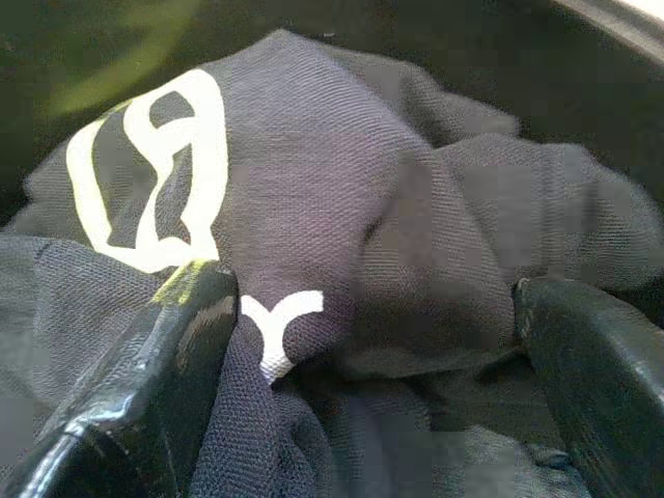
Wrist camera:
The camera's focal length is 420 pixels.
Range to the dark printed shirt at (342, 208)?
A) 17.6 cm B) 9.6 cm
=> B)
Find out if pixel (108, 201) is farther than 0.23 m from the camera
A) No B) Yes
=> A)
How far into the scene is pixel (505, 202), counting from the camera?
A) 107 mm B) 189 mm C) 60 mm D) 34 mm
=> A)
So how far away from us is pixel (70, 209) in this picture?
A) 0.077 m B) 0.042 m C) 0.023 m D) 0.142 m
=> D)
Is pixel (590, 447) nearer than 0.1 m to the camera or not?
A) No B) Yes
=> B)
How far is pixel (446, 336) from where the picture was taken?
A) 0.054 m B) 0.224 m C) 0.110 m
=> C)
